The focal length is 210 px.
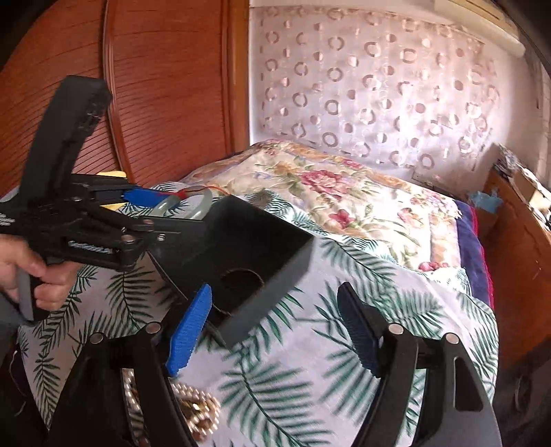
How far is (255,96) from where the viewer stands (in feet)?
6.255

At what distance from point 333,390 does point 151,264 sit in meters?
0.260

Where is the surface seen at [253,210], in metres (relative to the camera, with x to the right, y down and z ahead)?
(-0.024, -0.025, 0.242)

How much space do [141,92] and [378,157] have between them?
1859 millimetres

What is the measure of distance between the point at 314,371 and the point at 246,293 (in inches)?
4.03

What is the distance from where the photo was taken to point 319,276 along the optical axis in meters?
0.237

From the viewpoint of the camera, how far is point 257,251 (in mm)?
253

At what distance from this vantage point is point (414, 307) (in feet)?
0.639

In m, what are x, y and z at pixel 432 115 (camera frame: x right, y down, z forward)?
(1.304, -0.969, 1.187)

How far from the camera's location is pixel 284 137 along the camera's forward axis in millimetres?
2049

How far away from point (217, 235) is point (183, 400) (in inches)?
7.92

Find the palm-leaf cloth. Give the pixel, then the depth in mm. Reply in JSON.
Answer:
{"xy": [345, 275], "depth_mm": 238}

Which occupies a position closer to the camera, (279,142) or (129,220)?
(129,220)

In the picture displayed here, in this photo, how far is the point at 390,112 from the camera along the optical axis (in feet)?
4.570

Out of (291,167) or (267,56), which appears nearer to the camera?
(291,167)

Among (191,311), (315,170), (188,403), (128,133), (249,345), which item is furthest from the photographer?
(315,170)

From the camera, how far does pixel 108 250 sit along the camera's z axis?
90mm

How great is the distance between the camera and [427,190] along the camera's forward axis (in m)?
1.005
